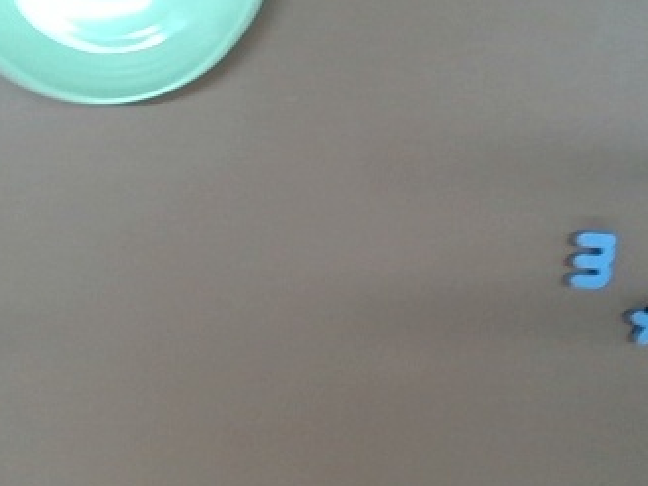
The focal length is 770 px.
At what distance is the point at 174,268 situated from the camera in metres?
0.496

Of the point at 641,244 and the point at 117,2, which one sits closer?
the point at 117,2

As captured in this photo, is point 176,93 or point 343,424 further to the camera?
point 343,424

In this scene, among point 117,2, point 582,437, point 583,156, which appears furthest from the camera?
point 582,437

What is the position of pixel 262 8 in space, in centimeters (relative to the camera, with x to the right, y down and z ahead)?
(-3.7, -14.1, 46.8)

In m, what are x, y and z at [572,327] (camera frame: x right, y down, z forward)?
(0.166, 0.057, 0.515)

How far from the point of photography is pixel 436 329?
0.511 metres

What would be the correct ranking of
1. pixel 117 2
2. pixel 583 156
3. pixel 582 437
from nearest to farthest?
pixel 117 2 → pixel 583 156 → pixel 582 437

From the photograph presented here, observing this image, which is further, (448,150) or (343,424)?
(343,424)

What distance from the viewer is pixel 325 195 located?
0.491 metres

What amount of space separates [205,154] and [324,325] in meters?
0.136

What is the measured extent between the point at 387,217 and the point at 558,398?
0.174 m

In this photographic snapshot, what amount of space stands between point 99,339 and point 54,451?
0.090 meters

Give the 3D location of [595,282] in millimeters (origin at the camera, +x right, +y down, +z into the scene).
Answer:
(178, 26, 506)

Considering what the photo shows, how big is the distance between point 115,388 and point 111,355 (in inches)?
0.94

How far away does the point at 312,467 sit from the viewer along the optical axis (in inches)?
20.68

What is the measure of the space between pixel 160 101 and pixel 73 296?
0.140 m

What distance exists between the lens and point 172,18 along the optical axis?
463 millimetres

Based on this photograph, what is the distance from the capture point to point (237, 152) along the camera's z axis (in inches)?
19.03

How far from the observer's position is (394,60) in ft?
1.566

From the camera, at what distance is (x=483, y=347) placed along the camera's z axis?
0.515 metres

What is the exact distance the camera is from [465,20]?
47.4cm

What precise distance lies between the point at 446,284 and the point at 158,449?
227 millimetres
